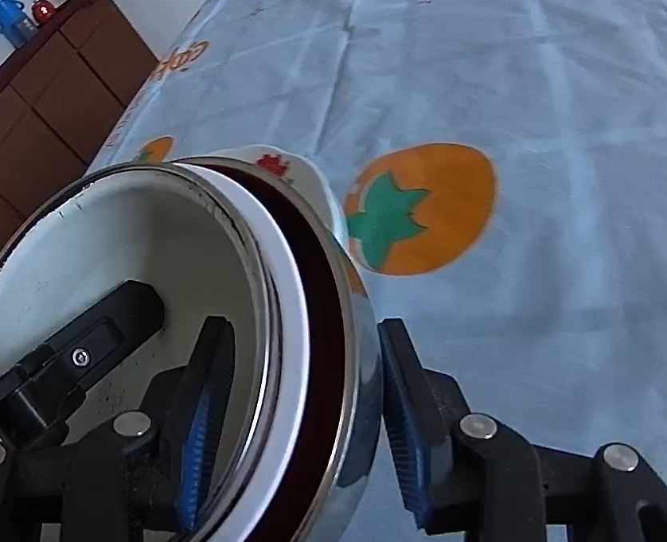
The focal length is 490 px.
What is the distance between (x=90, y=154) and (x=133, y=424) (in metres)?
2.320

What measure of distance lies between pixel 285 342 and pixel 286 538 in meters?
0.038

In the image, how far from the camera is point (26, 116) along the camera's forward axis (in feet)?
5.598

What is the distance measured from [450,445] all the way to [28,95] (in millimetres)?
2228

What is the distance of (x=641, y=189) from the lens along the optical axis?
203mm

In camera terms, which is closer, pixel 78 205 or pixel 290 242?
pixel 290 242

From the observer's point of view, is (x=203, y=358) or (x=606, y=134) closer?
(x=203, y=358)

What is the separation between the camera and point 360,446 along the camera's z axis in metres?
0.092

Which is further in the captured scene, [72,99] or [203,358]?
[72,99]

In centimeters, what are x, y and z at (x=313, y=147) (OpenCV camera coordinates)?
(-1.4, -8.4, 32.7)

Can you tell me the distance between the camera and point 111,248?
5.72 inches

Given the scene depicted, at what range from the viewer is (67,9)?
1894 millimetres

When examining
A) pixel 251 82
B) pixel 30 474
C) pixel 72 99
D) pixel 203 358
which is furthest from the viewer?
pixel 72 99

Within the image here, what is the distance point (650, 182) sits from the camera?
0.203 metres

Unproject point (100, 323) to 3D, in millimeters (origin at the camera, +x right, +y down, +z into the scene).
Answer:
(-67, 17, 131)

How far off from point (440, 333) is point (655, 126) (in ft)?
0.538

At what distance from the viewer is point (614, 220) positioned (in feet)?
0.665

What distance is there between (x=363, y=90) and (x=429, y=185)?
119 millimetres

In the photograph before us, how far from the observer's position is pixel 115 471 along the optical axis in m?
0.068

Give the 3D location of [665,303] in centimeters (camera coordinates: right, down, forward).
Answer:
(14.0, 1.9, 17.2)

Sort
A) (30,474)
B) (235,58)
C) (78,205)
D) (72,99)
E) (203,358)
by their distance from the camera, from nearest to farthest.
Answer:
(30,474) < (203,358) < (78,205) < (235,58) < (72,99)

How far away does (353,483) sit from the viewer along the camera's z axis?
93mm

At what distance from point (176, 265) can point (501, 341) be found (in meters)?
0.135
